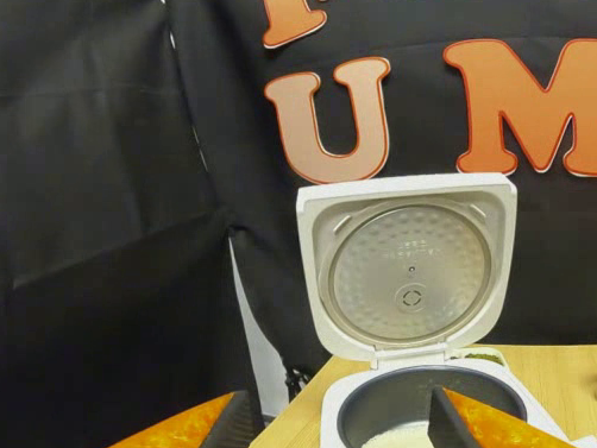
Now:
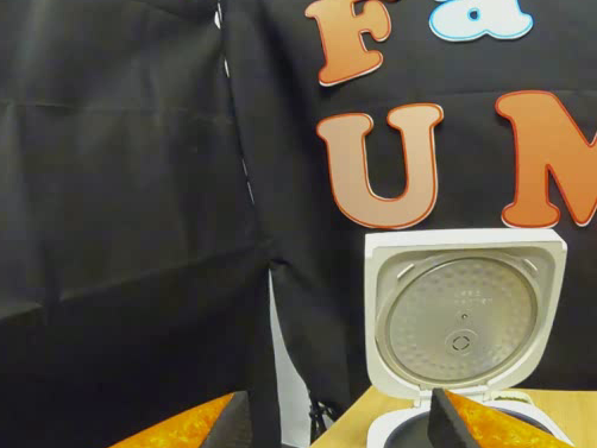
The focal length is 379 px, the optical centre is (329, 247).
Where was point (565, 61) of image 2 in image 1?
[515, 10]
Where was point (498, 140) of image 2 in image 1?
[449, 90]
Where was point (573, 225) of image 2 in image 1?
[532, 172]
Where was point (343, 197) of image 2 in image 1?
[294, 157]
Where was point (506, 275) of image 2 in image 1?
[452, 222]
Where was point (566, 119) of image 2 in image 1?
[518, 66]
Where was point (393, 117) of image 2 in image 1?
[339, 73]
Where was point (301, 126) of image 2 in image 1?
[249, 90]
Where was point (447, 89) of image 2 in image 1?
[394, 43]
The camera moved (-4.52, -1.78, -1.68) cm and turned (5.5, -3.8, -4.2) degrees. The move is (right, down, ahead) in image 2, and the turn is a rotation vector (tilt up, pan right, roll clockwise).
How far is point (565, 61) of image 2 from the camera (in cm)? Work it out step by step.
Match in image 1: (515, 10)
Lens distortion: too large to triangulate
Depth ≈ 58.5 cm
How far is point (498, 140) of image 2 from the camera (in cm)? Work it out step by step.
Match in image 1: (449, 90)
Lens distortion: too large to triangulate
Depth ≈ 71.4 cm
